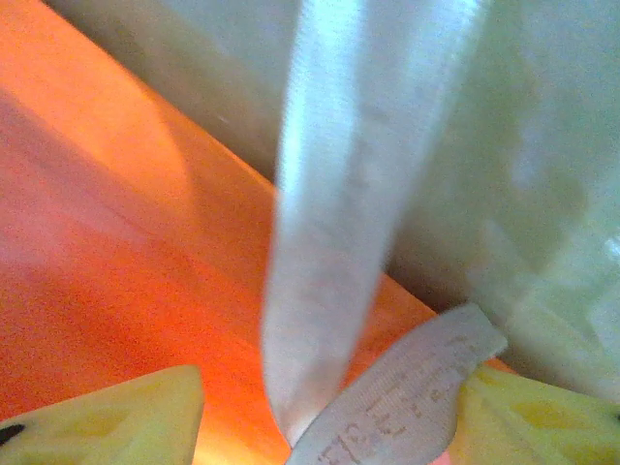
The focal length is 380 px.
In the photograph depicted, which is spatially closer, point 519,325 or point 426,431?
point 426,431

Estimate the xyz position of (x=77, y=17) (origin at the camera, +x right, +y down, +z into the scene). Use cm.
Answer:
(-6.2, -5.7, 9.9)

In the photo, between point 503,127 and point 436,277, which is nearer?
point 503,127

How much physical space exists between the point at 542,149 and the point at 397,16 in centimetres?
3.6

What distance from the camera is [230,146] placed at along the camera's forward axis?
0.345 feet

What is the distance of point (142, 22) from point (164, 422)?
90 millimetres

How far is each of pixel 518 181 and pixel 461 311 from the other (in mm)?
36

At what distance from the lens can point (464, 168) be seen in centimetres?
7.9

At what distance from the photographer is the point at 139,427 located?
0.205 ft

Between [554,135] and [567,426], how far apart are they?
0.165ft

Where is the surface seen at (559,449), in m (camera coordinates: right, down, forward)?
(0.037, 0.032, 0.056)

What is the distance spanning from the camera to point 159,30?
0.090 metres

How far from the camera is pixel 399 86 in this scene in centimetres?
7.4

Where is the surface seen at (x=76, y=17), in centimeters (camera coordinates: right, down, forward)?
(-6.3, -5.7, 9.9)

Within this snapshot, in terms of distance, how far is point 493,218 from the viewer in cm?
8.3

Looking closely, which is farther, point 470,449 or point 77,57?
point 77,57

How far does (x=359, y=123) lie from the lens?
8.1 cm

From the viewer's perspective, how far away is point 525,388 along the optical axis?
0.071 meters

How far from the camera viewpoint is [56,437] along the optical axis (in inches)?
2.41

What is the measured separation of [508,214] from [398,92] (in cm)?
3.5
